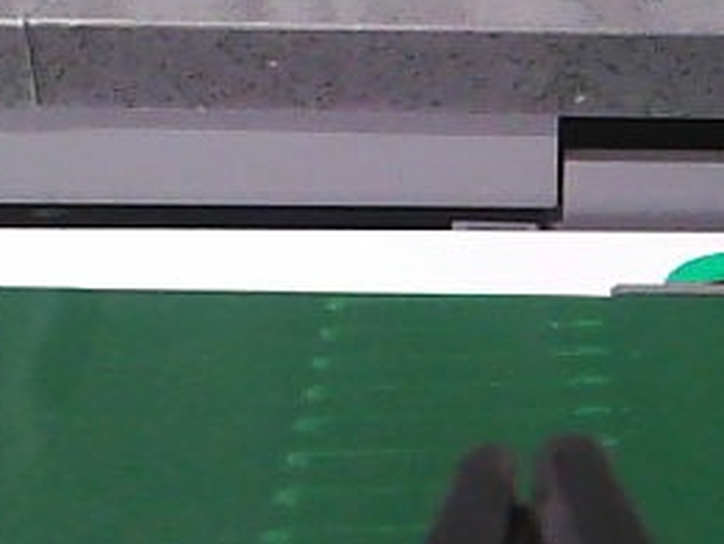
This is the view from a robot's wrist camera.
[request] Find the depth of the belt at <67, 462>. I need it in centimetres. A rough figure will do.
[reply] 35cm or so.
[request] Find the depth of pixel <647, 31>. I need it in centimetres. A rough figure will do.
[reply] 56cm or so.
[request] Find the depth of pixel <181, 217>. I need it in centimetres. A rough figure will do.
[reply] 63cm or so.
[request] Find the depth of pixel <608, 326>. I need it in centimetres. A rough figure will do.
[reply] 39cm or so.
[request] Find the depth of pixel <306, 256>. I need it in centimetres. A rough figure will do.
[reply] 59cm or so.
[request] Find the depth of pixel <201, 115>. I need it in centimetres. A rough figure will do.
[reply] 60cm or so.
